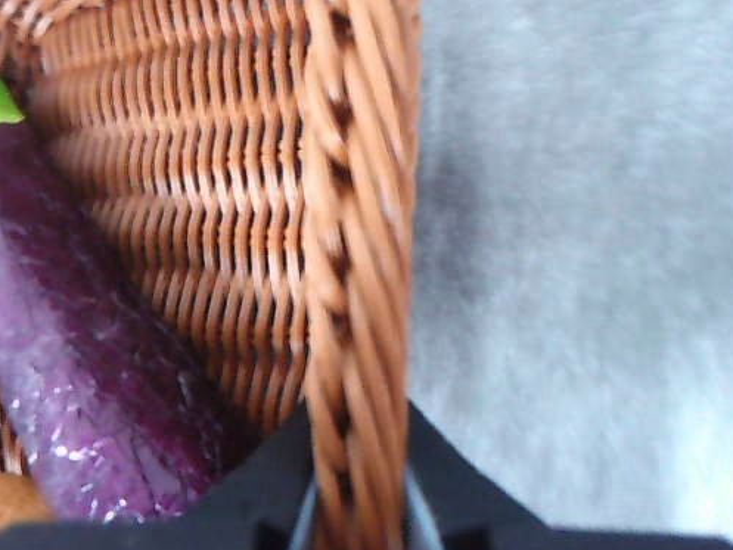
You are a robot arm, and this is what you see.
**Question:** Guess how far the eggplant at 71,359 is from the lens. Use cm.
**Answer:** ~16.3 cm

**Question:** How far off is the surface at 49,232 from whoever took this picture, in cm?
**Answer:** ~18.1 cm

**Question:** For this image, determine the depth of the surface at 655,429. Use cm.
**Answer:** ~15.6 cm

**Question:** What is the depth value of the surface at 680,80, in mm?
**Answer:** ~149 mm

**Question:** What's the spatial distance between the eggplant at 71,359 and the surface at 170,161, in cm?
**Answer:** ~6.3 cm

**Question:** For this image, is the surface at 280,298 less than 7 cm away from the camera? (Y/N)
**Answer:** N

